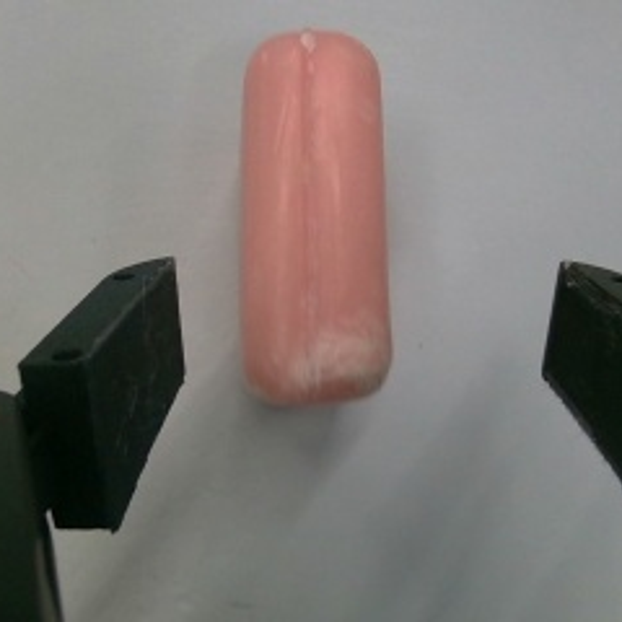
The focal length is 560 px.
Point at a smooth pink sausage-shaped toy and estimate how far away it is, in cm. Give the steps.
Pixel: (314, 296)
Edge pixels: (244, 217), (384, 217)
Span in the image = 384 − 244 = 140 px
Actual span ≈ 2.8 cm
Depth = focal length × actual span ÷ span in the image = 560 × 2.8 ÷ 140 = 11.2 cm
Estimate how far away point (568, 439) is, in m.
0.167
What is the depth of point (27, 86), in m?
0.159
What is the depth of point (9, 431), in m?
0.067
